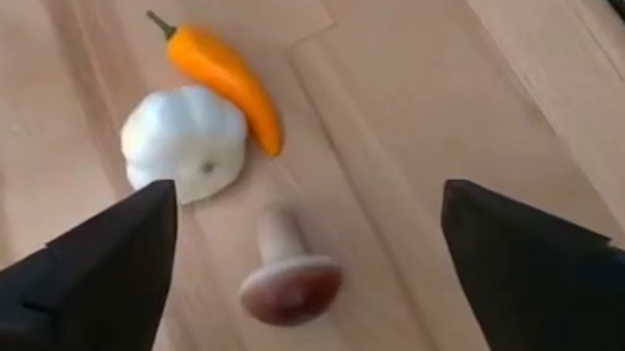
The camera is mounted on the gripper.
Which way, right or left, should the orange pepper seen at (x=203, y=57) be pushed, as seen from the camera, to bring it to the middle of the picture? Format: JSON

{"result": "right"}

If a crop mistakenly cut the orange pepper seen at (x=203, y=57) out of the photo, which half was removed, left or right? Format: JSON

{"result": "left"}

